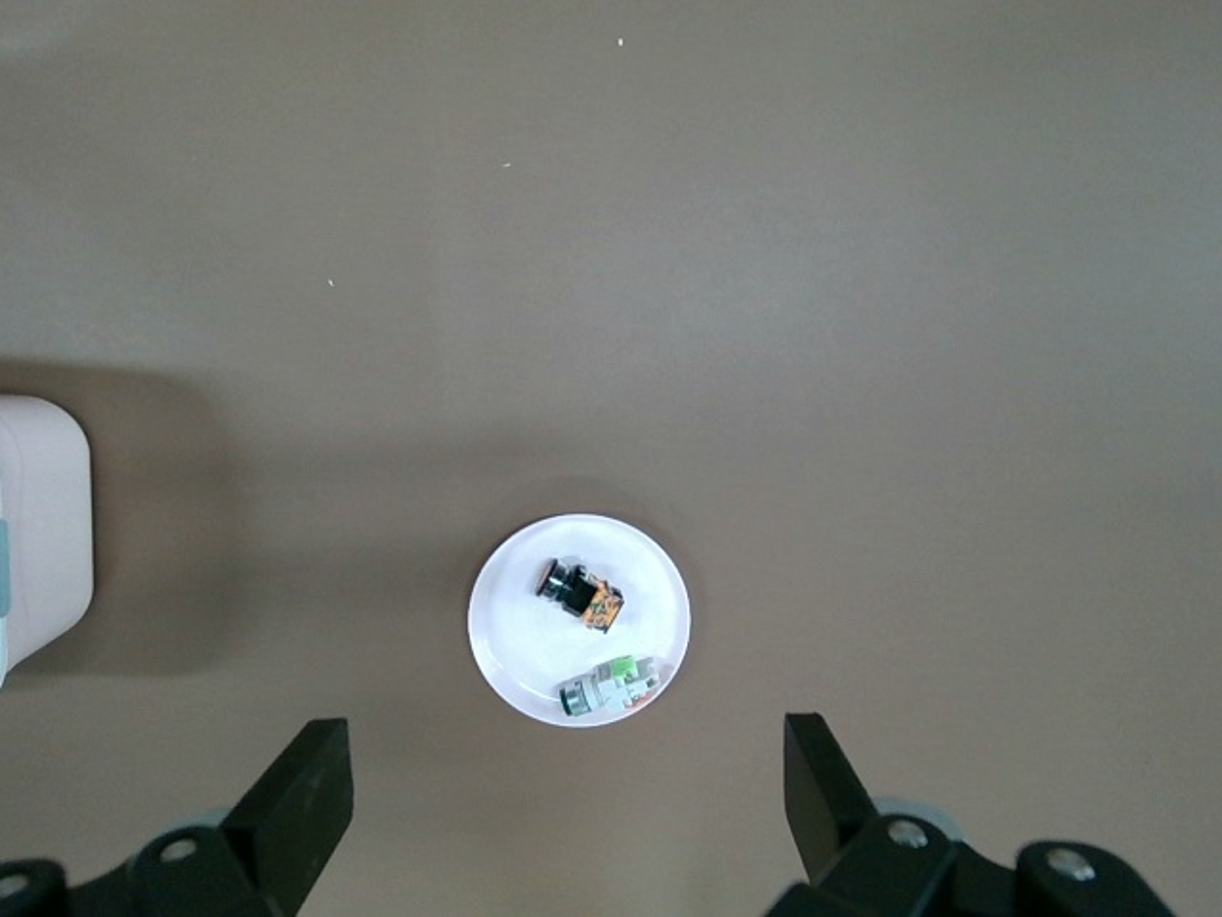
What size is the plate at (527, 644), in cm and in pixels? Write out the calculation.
True size ≈ 18.6 cm
Edge pixels: (468, 620), (690, 620)
Size in pixels = 690 - 468 = 222 px
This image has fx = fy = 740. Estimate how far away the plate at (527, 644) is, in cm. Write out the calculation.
Distance from the camera = focal length × true size / size in pixels = 740 × 18.6 / 222 = 62.0 cm
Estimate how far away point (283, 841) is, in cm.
12.0
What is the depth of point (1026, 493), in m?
0.634
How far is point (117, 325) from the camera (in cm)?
58.5
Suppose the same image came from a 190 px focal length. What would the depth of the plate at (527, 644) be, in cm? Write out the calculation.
Distance from the camera = focal length × true size / size in pixels = 190 × 18.6 / 222 = 15.9 cm
